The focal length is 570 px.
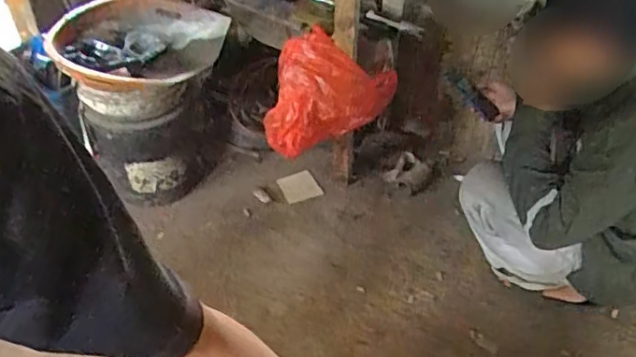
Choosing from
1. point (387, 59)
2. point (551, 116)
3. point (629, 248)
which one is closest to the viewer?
point (629, 248)

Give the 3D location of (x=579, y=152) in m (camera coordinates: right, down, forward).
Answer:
(0.538, -0.053, 1.169)

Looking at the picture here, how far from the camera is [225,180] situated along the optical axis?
1895 millimetres

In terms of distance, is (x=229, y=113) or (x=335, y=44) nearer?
(x=335, y=44)

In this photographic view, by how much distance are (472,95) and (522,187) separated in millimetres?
364

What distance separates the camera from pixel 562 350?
1412 mm

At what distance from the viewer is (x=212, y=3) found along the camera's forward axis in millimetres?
1761

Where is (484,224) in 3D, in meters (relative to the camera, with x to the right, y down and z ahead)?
(0.384, 0.107, 1.307)

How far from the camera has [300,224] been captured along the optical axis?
1.78 metres

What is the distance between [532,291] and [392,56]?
80.5cm

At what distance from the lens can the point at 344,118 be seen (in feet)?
5.09

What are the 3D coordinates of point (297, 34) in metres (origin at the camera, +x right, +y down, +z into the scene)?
(-0.057, -0.410, 1.614)

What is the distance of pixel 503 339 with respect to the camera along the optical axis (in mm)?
1465

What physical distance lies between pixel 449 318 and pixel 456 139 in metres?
0.68

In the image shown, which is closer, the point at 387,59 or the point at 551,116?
the point at 551,116

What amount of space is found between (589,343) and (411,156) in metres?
0.78

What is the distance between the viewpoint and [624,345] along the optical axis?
1410 millimetres

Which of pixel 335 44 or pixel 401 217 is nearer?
pixel 335 44

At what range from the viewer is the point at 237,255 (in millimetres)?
1574

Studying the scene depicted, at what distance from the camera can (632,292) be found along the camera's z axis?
1365 millimetres

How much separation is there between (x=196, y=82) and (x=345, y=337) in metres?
0.82

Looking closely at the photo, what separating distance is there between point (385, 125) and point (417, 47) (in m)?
0.35

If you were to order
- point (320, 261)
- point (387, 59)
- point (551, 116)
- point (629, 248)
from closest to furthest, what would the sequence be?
1. point (629, 248)
2. point (551, 116)
3. point (320, 261)
4. point (387, 59)
